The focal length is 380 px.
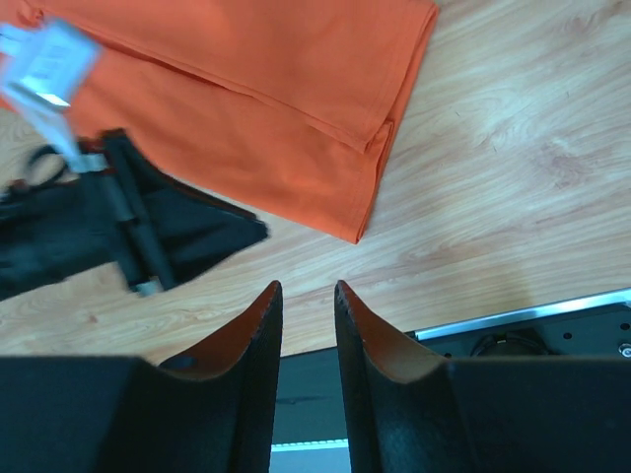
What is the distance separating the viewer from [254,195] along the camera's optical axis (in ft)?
1.25

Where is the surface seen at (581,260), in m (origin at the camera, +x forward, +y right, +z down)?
(0.304, 0.218, 0.021)

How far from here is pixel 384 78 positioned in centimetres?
30.9

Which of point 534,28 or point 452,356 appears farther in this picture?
point 452,356

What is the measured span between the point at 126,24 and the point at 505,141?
1.212ft

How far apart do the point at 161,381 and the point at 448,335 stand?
1.201 feet

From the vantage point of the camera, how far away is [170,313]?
0.49m

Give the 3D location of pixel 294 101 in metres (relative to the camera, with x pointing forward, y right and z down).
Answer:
(0.340, -0.015, -0.119)

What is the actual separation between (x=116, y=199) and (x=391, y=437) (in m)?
0.21

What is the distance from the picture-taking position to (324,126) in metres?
0.33

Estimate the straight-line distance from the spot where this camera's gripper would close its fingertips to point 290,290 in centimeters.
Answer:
26.6

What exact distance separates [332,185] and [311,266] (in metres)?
0.09

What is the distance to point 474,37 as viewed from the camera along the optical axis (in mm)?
280

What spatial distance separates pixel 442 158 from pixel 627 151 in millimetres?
127

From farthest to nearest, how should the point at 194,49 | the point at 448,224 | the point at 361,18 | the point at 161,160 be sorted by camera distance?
1. the point at 161,160
2. the point at 194,49
3. the point at 448,224
4. the point at 361,18

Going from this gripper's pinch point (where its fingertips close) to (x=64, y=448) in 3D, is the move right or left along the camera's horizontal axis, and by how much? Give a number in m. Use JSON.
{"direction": "left", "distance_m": 0.018}

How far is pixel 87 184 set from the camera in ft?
0.68

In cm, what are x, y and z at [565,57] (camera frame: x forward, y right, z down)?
(26.6, 17.9, -12.5)

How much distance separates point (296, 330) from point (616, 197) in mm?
315

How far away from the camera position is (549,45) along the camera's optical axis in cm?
26.7

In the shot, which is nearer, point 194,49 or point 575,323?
point 575,323

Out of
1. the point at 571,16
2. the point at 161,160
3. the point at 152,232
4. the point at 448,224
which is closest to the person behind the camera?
the point at 152,232

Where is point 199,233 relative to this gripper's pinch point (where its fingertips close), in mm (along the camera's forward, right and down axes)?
(107, -74, -22)

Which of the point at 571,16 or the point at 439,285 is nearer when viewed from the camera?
the point at 571,16

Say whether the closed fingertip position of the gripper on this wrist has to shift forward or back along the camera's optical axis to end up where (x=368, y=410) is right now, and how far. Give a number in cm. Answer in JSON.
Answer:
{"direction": "back", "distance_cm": 9.1}

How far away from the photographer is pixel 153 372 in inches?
1.33

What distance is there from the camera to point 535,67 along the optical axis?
0.898 ft
